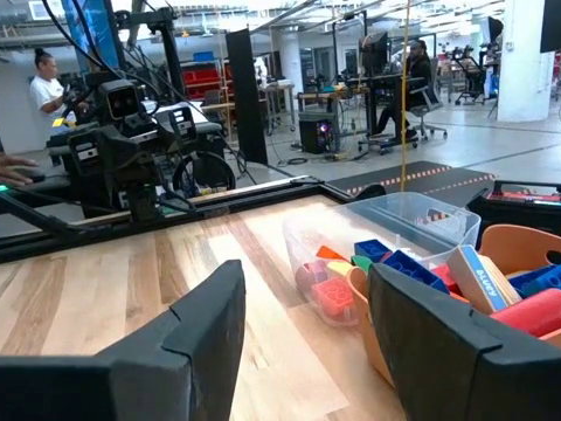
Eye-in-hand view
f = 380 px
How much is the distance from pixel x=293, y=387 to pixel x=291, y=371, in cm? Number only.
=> 1.8
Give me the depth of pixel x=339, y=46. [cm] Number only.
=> 522.0
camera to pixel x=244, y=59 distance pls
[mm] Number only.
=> 3807
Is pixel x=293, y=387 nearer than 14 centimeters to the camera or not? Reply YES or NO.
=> NO
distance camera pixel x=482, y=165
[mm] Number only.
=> 3696
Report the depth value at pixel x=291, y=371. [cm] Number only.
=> 33.1
